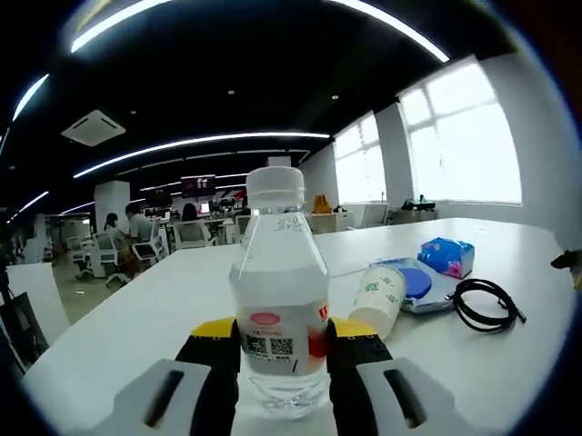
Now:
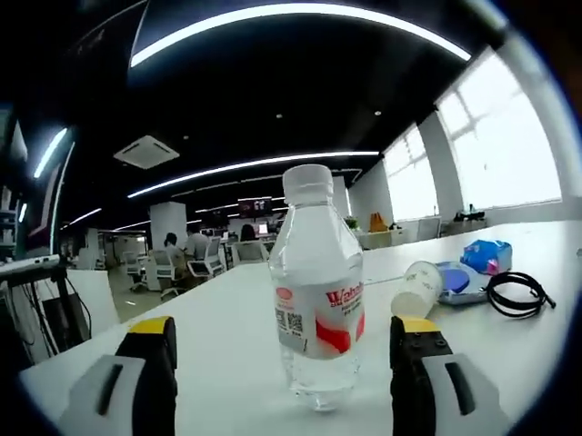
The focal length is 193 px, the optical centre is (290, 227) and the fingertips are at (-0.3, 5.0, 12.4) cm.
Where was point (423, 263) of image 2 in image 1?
[384, 269]
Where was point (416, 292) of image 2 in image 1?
[380, 306]
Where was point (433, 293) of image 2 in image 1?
[397, 306]
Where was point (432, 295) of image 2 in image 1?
[396, 308]
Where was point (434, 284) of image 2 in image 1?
[398, 295]
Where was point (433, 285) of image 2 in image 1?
[397, 297]
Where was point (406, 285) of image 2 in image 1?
[366, 297]
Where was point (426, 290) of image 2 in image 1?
[389, 303]
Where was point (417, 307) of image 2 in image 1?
[379, 324]
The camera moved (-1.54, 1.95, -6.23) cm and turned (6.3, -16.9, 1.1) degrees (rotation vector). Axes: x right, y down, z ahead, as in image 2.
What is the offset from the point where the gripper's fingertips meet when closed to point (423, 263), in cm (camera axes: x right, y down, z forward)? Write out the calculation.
Match in image 1: (384, 269)
Lens distortion: too large to triangulate
Depth ~ 24.2 cm
Right of the camera ~ 20.6 cm
Down from the camera ~ 5.6 cm
Offset = (right, down, depth) - fingertips = (20.6, 5.6, 24.2) - (-0.3, 5.0, 12.4) = (20.9, 0.6, 11.8) cm
If I closed now, would that point be between the fingertips? no
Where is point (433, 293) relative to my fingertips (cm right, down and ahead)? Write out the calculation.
Match in image 1: (397, 306)
Lens distortion: too large to triangulate
Depth ~ 19.6 cm
Right of the camera ~ 19.4 cm
Down from the camera ~ 9.0 cm
Offset = (right, down, depth) - fingertips = (19.4, 9.0, 19.6) - (-0.3, 5.0, 12.4) = (19.7, 4.0, 7.2) cm
If I closed now, would that point be between the fingertips? no
